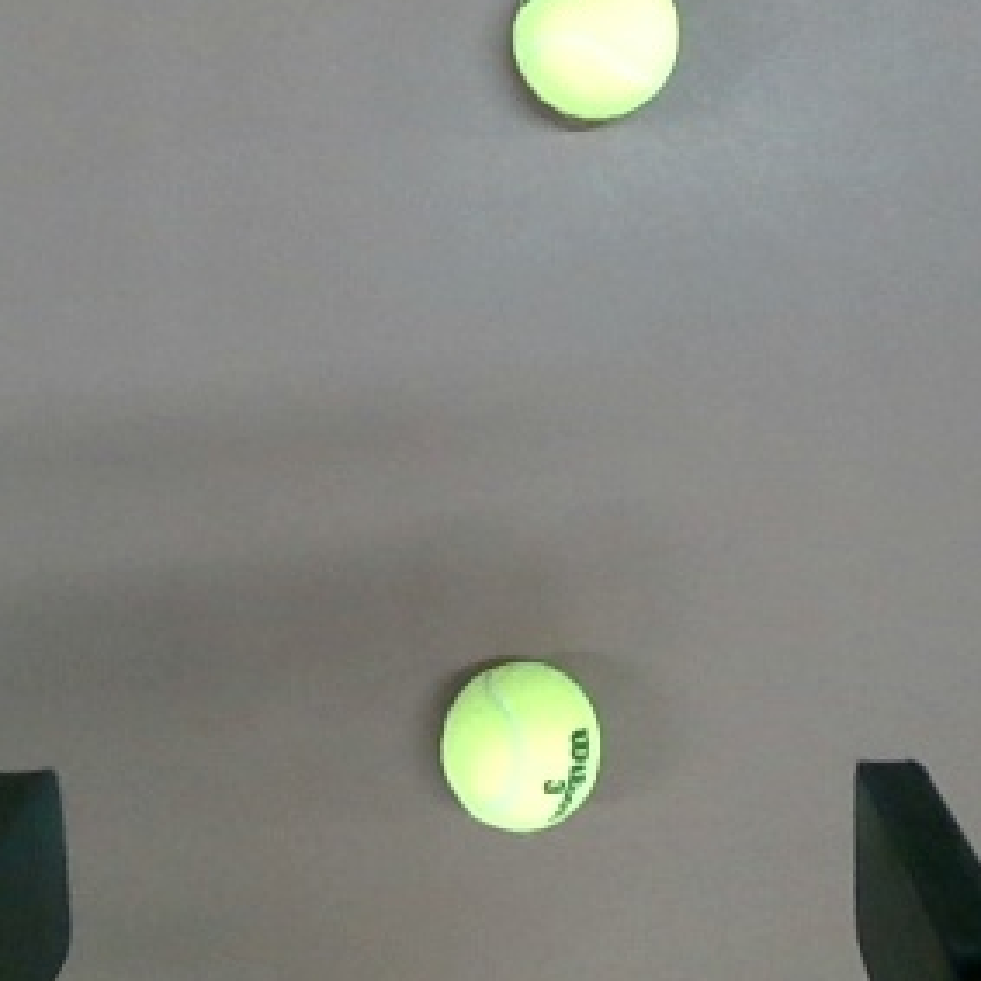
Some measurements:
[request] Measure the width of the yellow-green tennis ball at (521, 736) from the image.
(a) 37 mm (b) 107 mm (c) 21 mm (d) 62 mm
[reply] d
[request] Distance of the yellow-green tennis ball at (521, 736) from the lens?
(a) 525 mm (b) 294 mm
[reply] a
